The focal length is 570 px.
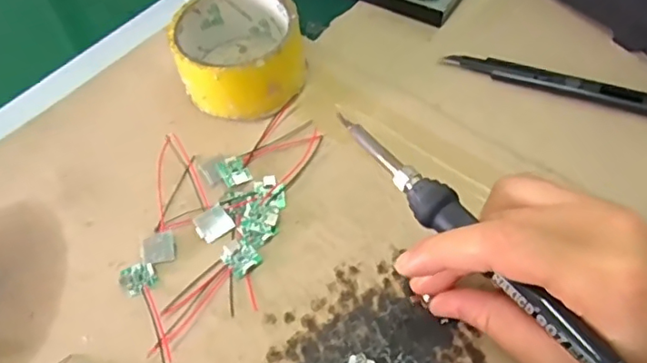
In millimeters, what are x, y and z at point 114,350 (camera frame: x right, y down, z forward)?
(-110, 90, 301)

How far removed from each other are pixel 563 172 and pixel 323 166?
14.8cm

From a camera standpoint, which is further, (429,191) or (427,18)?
(427,18)

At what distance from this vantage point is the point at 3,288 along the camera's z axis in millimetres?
328

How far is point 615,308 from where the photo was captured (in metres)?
0.22

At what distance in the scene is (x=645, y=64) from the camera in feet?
1.31

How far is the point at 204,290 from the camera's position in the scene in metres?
0.32

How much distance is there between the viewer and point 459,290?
0.933ft

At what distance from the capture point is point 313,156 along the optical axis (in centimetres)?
36.6

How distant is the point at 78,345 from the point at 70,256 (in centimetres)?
5.9

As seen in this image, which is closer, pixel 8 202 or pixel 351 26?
pixel 8 202

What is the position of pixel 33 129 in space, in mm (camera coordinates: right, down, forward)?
(-201, -36, 394)

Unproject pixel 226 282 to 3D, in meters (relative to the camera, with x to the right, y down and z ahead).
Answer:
(-0.054, 0.057, 0.320)

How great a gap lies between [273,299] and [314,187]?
7.5cm

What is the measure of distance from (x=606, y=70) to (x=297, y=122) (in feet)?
0.73

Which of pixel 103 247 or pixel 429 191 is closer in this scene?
pixel 429 191

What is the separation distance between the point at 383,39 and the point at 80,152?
230 millimetres

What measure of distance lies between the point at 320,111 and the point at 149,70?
129 millimetres

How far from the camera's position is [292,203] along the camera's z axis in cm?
34.6

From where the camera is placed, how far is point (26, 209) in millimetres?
357

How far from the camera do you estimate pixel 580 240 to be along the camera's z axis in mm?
233

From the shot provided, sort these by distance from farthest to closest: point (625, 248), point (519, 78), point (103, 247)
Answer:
1. point (519, 78)
2. point (103, 247)
3. point (625, 248)

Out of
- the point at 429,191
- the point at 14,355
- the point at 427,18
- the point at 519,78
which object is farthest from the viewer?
the point at 427,18
